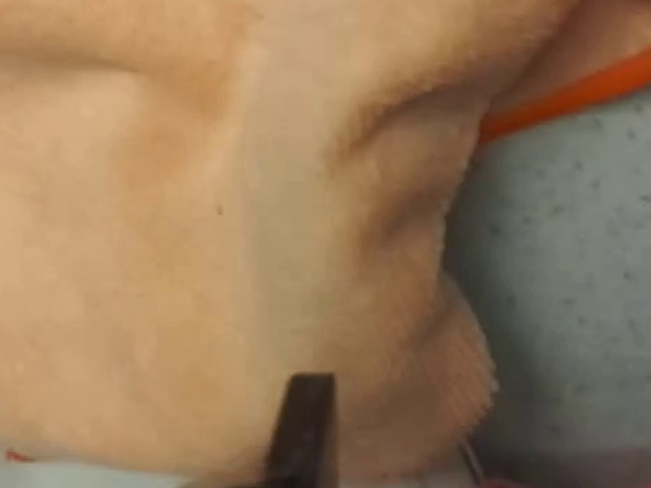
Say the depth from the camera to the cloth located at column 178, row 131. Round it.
Approx. 22cm.
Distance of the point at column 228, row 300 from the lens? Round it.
Approx. 21cm.
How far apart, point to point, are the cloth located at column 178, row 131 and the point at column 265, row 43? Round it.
Approx. 3cm.
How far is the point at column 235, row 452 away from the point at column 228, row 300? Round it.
Approx. 3cm.
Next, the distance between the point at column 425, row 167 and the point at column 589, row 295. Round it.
Approx. 6cm.
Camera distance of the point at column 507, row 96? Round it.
Approx. 21cm.
